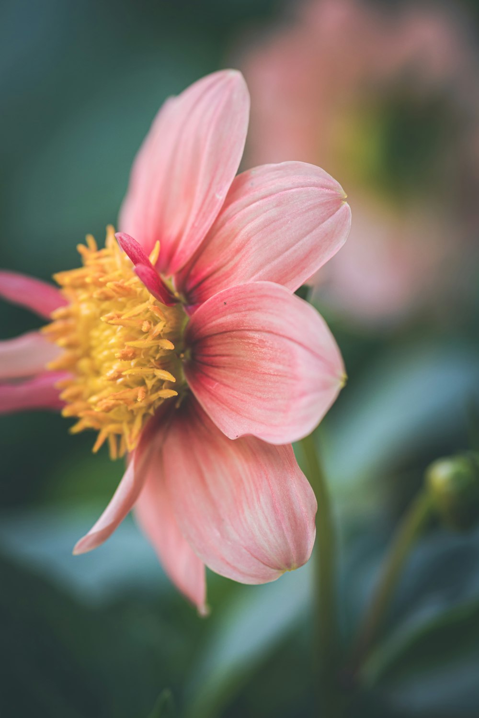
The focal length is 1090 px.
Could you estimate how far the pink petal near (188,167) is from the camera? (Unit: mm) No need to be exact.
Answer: 133 millimetres
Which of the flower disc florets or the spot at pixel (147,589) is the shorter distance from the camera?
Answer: The flower disc florets
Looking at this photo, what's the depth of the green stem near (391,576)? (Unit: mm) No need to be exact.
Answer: 145 millimetres
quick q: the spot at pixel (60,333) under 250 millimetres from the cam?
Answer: Yes
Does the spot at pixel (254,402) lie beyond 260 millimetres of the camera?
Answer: No
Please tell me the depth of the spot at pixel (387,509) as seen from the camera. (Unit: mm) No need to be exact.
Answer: 195 millimetres
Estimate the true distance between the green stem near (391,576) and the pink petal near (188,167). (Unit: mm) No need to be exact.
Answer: 60 millimetres
